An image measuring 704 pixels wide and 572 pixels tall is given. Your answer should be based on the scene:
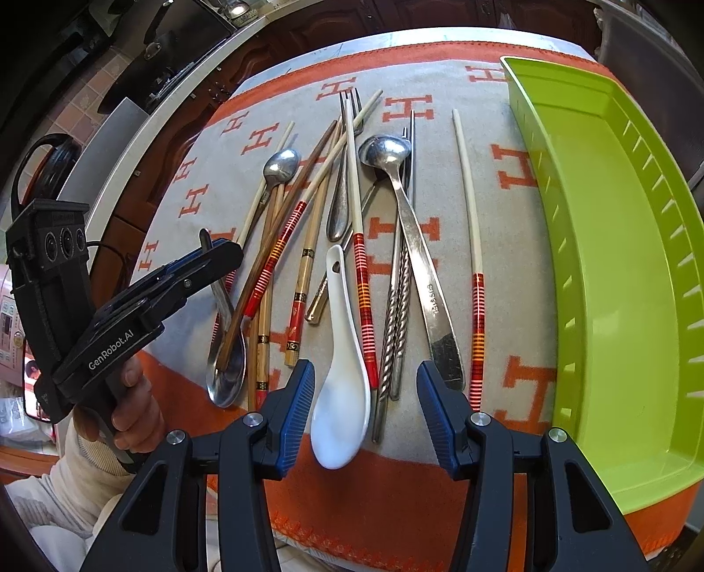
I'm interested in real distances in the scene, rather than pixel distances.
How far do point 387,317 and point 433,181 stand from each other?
0.10 metres

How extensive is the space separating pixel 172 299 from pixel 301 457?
119mm

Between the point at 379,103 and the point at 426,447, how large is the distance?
284 millimetres

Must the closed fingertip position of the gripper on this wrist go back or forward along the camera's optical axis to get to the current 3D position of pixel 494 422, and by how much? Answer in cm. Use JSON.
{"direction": "back", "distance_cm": 5.4}

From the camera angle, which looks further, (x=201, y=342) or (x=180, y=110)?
(x=180, y=110)

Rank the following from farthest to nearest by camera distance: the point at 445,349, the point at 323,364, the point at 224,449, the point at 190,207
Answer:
the point at 190,207
the point at 323,364
the point at 445,349
the point at 224,449

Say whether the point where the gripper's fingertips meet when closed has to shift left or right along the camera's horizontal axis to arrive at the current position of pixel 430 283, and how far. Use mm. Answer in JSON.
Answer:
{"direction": "right", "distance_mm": 36}

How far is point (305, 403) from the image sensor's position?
98 millimetres

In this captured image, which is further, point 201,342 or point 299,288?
point 201,342

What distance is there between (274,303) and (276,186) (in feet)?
0.35

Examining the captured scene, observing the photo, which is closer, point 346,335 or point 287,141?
point 346,335

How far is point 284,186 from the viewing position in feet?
0.70

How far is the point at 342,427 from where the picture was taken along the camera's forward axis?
127mm

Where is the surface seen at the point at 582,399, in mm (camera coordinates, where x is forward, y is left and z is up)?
(72, -83, -37)

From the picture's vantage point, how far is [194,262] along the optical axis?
0.457 feet

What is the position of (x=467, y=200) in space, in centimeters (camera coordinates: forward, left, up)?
(15.1, -6.5, 6.3)

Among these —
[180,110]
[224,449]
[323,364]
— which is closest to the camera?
[224,449]

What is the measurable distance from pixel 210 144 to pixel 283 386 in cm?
38.1

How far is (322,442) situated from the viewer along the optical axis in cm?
12.6

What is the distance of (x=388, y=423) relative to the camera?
13.5 cm

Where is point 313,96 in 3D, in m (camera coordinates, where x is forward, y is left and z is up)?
(0.255, 0.062, 0.251)

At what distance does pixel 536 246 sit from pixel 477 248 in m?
0.04

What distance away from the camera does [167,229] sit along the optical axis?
279mm

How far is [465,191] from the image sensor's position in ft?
0.50

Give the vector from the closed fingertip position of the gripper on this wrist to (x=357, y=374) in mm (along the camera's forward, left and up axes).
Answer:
(8, 4, -1)

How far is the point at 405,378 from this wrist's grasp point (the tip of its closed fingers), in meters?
0.02

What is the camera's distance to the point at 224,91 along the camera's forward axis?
1.549 ft
